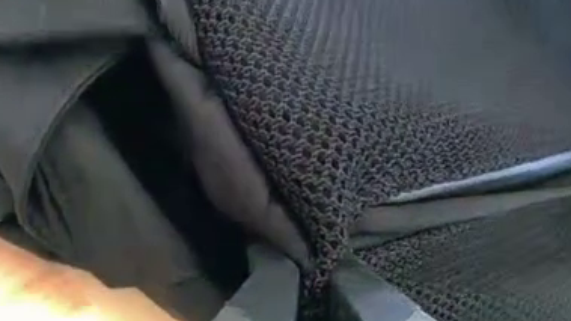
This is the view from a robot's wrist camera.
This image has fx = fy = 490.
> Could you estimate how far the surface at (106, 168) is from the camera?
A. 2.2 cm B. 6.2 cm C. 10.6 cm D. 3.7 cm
C
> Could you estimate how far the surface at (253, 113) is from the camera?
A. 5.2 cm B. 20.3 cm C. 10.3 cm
C
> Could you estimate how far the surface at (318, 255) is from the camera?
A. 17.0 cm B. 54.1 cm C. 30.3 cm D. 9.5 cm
D
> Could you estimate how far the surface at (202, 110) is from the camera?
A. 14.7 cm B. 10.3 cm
B
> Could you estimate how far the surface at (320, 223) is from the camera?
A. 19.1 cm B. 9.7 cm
B
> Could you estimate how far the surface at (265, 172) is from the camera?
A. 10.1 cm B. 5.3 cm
A
